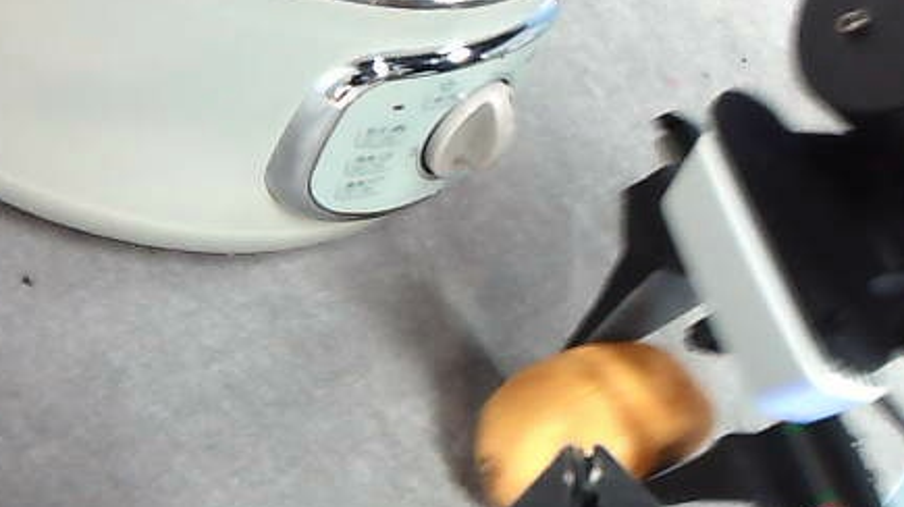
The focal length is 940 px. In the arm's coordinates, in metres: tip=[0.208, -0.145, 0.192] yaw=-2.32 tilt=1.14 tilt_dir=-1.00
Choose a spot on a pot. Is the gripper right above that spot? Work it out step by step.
Pot: at (113, 142)
Going straight down, the gripper lands: below the image
Gap right in the image ≈ -0.090 m
Gap up in the image ≈ 0.140 m
Image right, in the arm's axes = (cos(yaw), sin(yaw)) = (cos(-2.32), sin(-2.32)) = (-0.681, -0.732)
Image up, in the arm's axes = (-sin(yaw), cos(yaw)) = (0.732, -0.681)
Move = gap right × image right + gap up × image up = -0.090 × (-0.681, -0.732) + 0.140 × (0.732, -0.681) = (0.164, -0.029) m
New position = tip + move = (0.208, -0.145) + (0.164, -0.029) = (0.372, -0.174) m
Distance to move = √(0.164² + (-0.029)²) = 0.167 m
Lined up (within 0.02 m)? 0.167 ≥ 0.02, so no
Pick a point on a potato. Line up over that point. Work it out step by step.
Potato: at (599, 408)
Going straight down, the gripper lands: below the image
Gap right in the image ≈ 0.073 m
Gap up in the image ≈ 0.108 m
Image right, in the arm's axes = (cos(yaw), sin(yaw)) = (cos(-2.32), sin(-2.32)) = (-0.681, -0.732)
Image up, in the arm's axes = (-sin(yaw), cos(yaw)) = (0.732, -0.681)
Move = gap right × image right + gap up × image up = 0.073 × (-0.681, -0.732) + 0.108 × (0.732, -0.681) = (0.029, -0.127) m
New position = tip + move = (0.208, -0.145) + (0.029, -0.127) = (0.237, -0.272) m
Distance to move = √(0.029² + (-0.127)²) = 0.130 m
Lined up already (within 0.02 m)? 0.130 ≥ 0.02, so no
